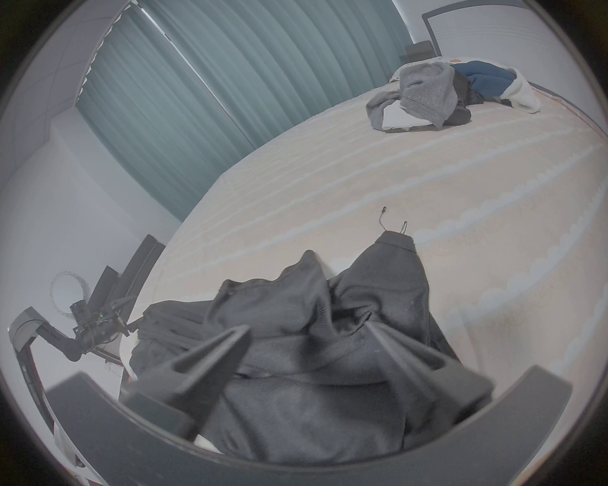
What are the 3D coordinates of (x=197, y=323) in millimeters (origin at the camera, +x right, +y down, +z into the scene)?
(-169, 128, 218)

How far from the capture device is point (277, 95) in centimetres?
106.3

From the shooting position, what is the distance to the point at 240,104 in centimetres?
110.0

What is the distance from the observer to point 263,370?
0.12 metres

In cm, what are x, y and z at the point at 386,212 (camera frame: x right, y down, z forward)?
(9.3, -3.4, 17.2)

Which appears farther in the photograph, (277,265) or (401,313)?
(277,265)

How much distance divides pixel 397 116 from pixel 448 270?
318mm

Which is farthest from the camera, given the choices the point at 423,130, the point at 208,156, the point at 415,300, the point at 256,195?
the point at 208,156

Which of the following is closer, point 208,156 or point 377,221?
point 377,221

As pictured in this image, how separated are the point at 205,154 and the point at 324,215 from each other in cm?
182.7

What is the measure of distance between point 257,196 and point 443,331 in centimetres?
43.3

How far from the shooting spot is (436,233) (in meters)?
0.13

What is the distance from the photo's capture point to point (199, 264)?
0.35 m

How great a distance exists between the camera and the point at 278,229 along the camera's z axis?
26.0 centimetres

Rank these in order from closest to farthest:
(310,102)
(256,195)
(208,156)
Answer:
(256,195), (310,102), (208,156)

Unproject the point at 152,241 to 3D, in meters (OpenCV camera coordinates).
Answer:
(-1.975, -0.019, 1.674)

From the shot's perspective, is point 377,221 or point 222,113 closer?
point 377,221

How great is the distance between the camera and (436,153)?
7.20 inches

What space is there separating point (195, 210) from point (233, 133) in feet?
3.06

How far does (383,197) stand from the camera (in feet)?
0.61

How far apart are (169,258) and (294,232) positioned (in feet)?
2.11

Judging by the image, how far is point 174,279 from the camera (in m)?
0.39

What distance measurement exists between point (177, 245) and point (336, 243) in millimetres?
731
